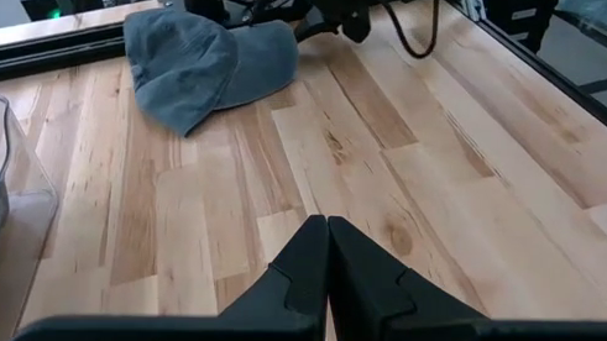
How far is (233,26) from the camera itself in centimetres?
59.1

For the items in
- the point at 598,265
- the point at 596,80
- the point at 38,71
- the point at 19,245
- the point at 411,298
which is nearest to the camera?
the point at 411,298

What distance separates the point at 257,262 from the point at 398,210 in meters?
0.130

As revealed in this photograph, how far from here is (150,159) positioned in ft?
1.386

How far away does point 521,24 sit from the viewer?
2.370 feet

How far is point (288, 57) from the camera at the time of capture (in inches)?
19.21

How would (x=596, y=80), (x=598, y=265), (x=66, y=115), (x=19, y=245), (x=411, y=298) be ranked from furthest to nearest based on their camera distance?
(x=596, y=80) → (x=66, y=115) → (x=19, y=245) → (x=598, y=265) → (x=411, y=298)

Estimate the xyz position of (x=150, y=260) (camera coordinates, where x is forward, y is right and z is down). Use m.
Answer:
(0.335, -0.130, 0.076)

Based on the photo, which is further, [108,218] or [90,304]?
[108,218]

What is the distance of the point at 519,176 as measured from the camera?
371mm

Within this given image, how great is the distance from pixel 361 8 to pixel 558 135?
0.873 feet

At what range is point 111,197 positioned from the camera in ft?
1.275

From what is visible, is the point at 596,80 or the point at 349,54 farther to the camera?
the point at 596,80

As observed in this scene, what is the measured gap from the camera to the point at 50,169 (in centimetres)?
42.3

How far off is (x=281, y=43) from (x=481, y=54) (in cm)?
25.9

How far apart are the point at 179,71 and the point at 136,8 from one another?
0.325 m

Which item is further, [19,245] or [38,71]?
[38,71]

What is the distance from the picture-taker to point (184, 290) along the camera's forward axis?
31.4 cm

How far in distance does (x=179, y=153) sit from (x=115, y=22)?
33.7 centimetres

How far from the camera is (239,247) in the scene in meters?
0.339

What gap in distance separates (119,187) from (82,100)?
0.188m

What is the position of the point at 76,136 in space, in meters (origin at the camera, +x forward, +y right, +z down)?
(0.461, -0.267, -0.040)

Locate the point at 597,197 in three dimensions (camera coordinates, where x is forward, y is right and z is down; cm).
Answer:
(34.8, 25.4, 2.3)
